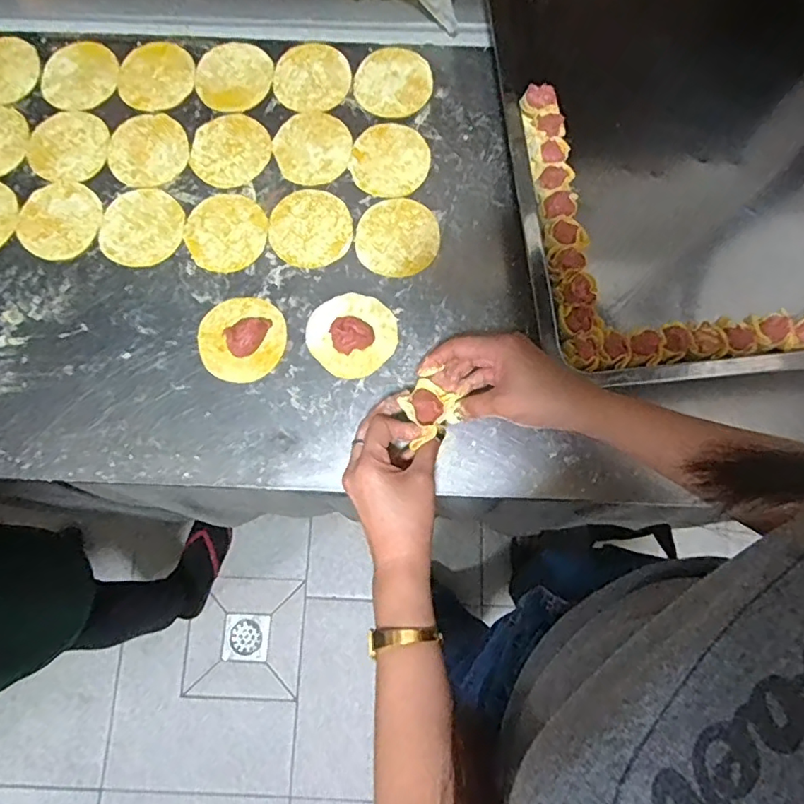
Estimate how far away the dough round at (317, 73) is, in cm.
59.8
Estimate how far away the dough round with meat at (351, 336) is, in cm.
52.3
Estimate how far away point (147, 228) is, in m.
0.555
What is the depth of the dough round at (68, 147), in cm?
57.9
